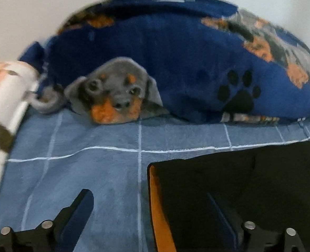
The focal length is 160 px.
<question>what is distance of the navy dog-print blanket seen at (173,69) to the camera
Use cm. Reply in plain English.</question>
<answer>The depth of the navy dog-print blanket seen at (173,69) is 17.7 cm.</answer>
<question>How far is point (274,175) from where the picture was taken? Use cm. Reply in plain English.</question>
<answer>From where the picture was taken, point (274,175) is about 16.0 cm away.</answer>
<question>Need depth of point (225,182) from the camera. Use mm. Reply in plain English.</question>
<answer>Along the camera's viewing axis, point (225,182) is 155 mm out.</answer>
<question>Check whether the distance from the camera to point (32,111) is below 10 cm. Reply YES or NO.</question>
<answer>NO</answer>
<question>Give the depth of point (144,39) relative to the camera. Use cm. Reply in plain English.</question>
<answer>Point (144,39) appears at a camera distance of 18.3 cm.</answer>
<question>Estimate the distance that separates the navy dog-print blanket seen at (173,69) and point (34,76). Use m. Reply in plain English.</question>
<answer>Straight-line distance, the navy dog-print blanket seen at (173,69) to point (34,76): 0.258 m.</answer>
